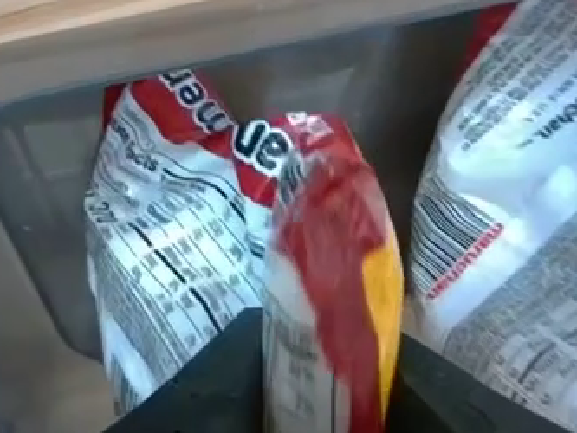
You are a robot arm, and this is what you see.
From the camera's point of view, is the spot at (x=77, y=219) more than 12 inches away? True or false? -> false
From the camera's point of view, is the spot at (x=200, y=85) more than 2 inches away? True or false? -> true
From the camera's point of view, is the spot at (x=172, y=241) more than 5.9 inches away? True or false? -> false
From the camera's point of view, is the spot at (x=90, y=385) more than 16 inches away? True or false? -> false
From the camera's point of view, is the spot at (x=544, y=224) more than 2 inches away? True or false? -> true
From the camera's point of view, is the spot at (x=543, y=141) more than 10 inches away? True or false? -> false
